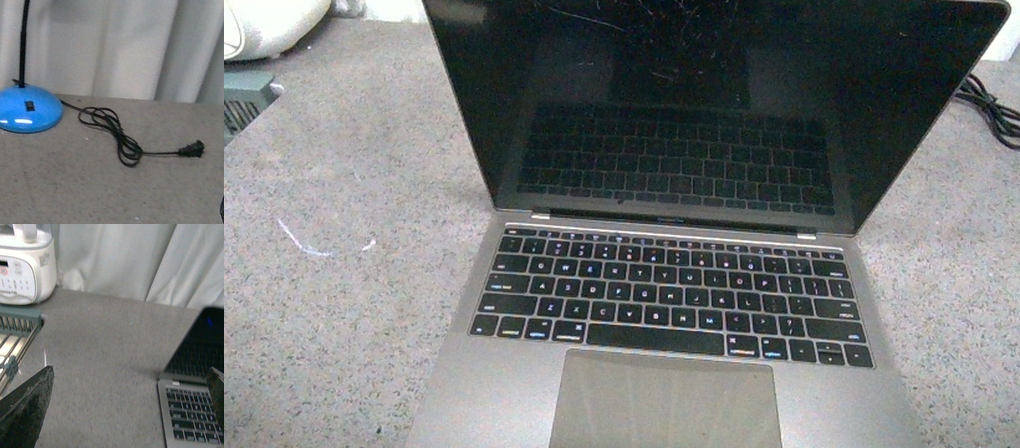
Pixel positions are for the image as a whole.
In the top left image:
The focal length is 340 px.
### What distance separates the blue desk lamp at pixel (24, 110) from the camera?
roughly 55.5 cm

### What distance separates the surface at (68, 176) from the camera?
roughly 47.7 cm

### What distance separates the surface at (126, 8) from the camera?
roughly 61.5 cm

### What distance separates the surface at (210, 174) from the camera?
roughly 53.9 cm

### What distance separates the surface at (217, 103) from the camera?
roughly 75.0 cm

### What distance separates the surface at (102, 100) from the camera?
roughly 67.5 cm

